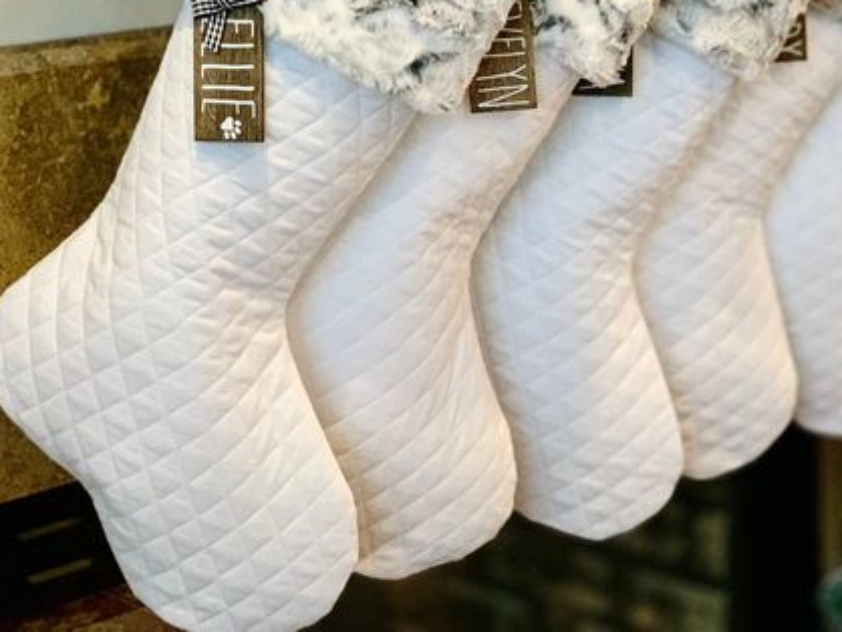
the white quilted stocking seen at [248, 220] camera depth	1566 millimetres.
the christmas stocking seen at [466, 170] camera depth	1655 millimetres.
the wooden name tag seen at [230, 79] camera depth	1551 millimetres.
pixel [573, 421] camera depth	1805 millimetres.
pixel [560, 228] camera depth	1773 millimetres.
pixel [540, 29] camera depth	1656 millimetres.
